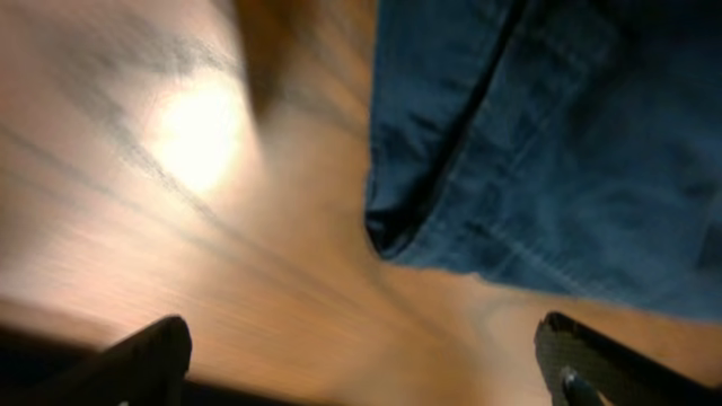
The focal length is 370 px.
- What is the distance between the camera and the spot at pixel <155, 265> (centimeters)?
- Approx. 15.4 centimeters
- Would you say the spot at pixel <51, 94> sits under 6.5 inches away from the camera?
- Yes
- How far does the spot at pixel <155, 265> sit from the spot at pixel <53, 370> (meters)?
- Approx. 0.108 meters
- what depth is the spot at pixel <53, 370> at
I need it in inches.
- Approx. 7.6 inches
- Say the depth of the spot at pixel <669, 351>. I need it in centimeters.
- Approx. 28.4 centimeters
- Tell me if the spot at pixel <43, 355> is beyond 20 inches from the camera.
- No
